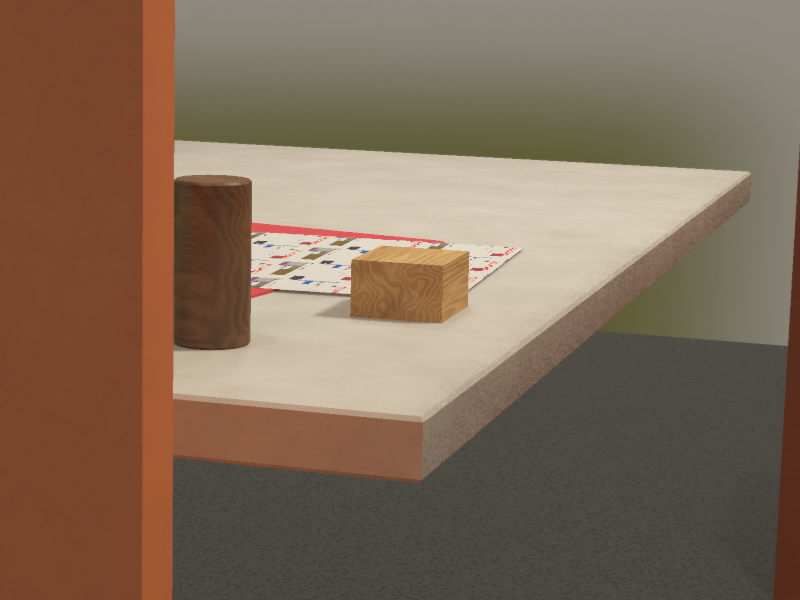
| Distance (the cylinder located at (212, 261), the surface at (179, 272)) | 0.02 m |
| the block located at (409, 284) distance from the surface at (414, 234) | 0.32 m |
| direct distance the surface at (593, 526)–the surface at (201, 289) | 2.86 m |
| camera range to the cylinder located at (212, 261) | 0.94 m |
